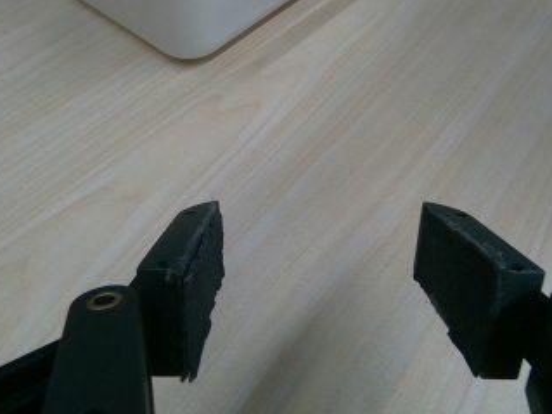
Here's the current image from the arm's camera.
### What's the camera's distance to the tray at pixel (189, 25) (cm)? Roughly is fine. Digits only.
20

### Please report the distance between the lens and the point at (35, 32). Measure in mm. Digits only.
238

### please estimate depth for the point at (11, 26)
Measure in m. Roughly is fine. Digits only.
0.24

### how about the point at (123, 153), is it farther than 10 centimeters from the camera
yes

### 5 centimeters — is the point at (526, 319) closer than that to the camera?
no

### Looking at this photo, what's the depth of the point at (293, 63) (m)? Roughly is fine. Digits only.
0.22

